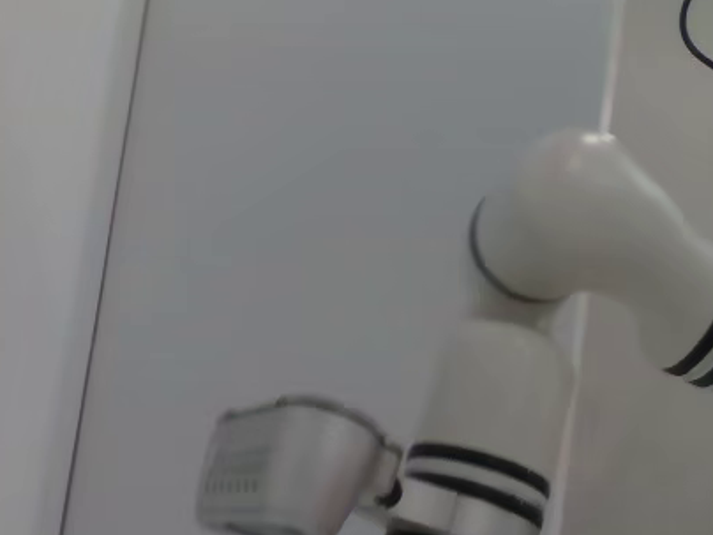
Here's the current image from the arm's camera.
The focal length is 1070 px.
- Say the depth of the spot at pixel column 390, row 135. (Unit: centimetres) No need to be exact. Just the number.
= 83
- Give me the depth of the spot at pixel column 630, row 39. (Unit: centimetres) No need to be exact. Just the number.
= 177
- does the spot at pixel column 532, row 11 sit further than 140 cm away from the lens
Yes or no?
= No
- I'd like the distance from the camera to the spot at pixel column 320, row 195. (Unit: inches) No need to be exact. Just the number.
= 33
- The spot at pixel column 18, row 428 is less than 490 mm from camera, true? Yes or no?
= No
